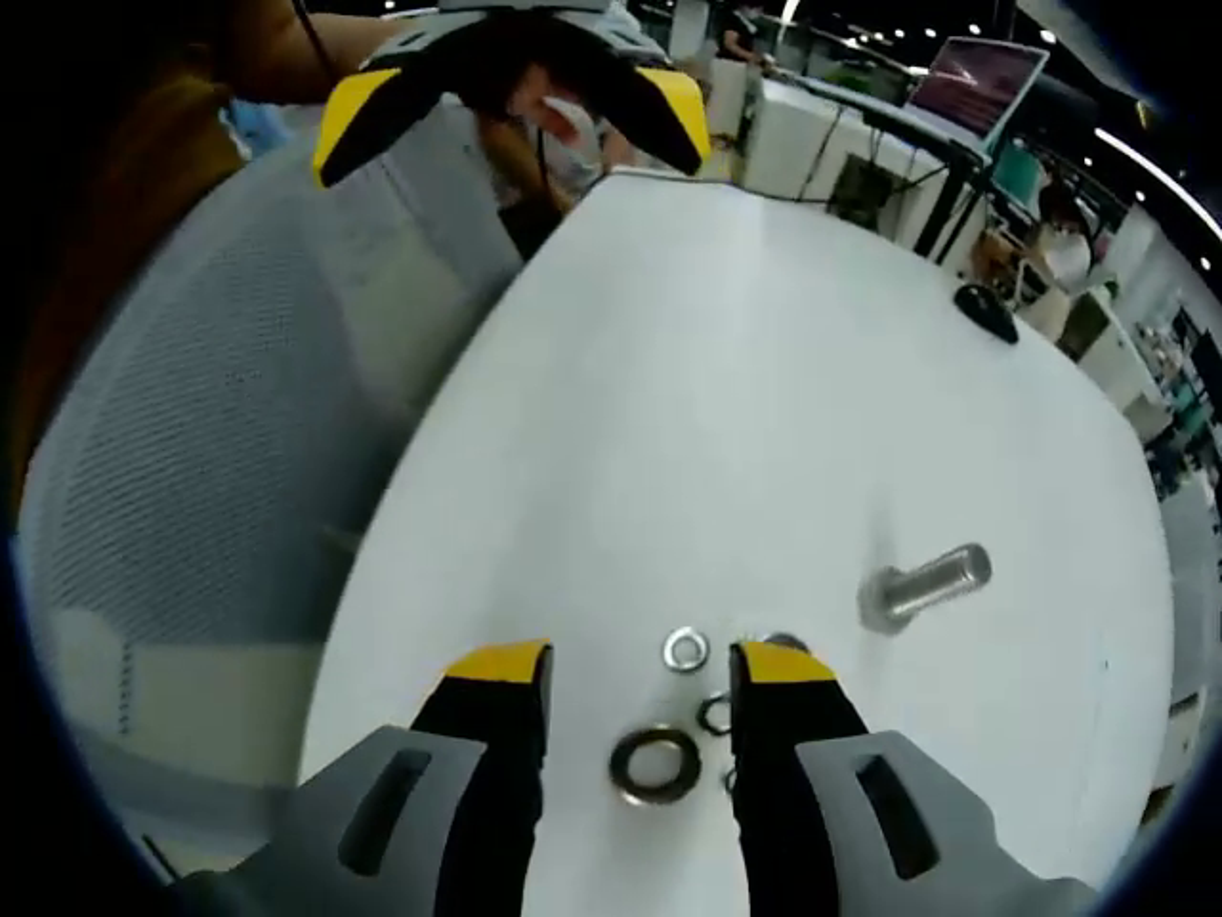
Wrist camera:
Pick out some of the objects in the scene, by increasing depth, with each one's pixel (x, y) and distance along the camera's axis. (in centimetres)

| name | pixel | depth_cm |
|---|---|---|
| metal ring | [690, 772] | 12.4 |
| silver metal bolt | [890, 597] | 14.6 |

